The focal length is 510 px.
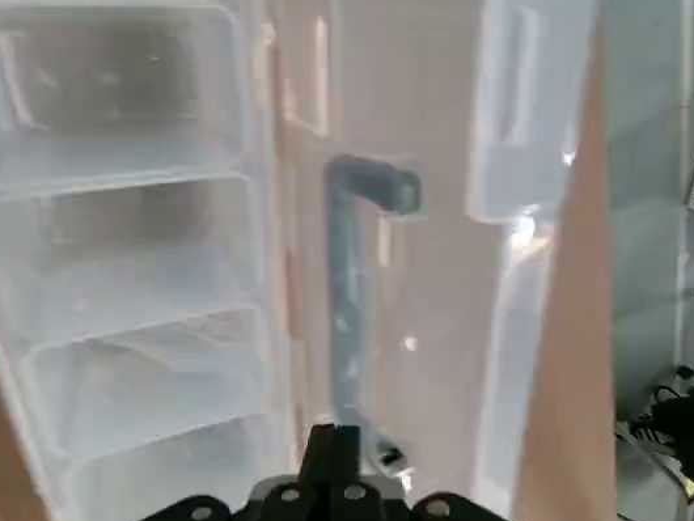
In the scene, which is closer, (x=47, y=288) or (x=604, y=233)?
(x=47, y=288)

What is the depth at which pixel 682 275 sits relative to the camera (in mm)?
1424

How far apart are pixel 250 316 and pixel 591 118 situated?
0.961 feet

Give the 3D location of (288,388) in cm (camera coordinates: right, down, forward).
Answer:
(-2.7, 6.0, 23.6)

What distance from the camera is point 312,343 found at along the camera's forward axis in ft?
0.833

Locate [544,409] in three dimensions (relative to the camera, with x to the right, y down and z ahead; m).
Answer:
(0.191, 0.144, 0.481)

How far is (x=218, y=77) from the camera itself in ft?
0.655

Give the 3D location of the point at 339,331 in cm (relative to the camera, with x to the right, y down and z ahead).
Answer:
(-0.3, 3.4, 24.1)

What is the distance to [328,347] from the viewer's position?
0.808ft

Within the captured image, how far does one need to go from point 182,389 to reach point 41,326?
7.2 cm

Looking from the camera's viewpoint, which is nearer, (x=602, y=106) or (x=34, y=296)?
(x=34, y=296)

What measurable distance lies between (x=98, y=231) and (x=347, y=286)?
0.132 m

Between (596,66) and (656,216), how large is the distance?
114.2 centimetres

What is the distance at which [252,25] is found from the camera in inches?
7.14

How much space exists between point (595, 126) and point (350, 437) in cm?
32.9

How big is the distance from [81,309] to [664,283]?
5.165ft

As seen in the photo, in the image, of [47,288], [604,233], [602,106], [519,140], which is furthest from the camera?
[604,233]

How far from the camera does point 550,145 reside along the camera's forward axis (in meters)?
0.182

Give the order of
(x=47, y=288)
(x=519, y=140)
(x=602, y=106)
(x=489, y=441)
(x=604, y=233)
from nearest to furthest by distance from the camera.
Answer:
(x=519, y=140), (x=489, y=441), (x=47, y=288), (x=602, y=106), (x=604, y=233)

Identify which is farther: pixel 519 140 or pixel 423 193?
pixel 423 193

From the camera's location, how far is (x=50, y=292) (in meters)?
0.211

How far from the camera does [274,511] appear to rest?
0.103 m

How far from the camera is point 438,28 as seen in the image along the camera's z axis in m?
0.181
